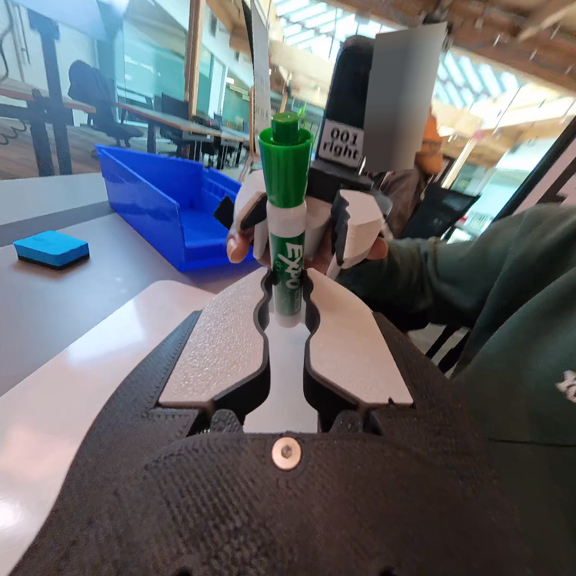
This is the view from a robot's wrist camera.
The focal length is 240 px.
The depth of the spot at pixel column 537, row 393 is 21.7 cm.
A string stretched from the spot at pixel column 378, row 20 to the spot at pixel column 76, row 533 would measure 561.6 cm.
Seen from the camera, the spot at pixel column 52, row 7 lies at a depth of 45.0 cm.
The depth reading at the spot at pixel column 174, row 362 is 7.4 cm.
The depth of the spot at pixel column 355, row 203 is 15.0 cm.
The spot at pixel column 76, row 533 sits 4.0 cm from the camera.
